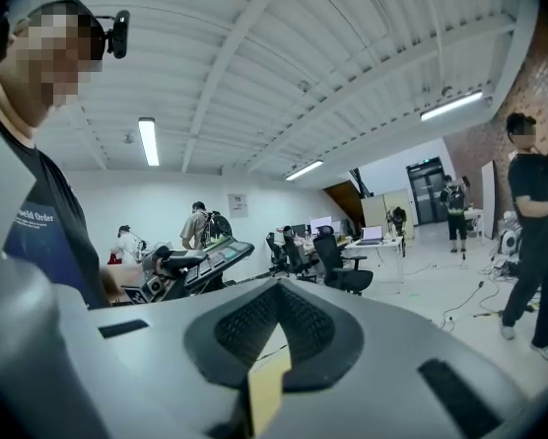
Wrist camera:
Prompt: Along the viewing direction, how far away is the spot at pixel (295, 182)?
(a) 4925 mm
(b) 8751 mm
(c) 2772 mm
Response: (a) 4925 mm

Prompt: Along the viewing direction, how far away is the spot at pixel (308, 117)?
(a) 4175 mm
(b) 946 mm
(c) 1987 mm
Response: (c) 1987 mm

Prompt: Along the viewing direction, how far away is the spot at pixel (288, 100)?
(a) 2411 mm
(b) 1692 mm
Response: (b) 1692 mm

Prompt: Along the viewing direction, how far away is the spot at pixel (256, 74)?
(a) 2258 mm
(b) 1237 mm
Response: (b) 1237 mm

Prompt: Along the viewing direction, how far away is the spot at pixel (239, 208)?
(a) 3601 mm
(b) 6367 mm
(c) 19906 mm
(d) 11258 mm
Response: (a) 3601 mm

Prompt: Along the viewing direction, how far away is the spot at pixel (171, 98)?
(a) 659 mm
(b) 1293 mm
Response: (b) 1293 mm

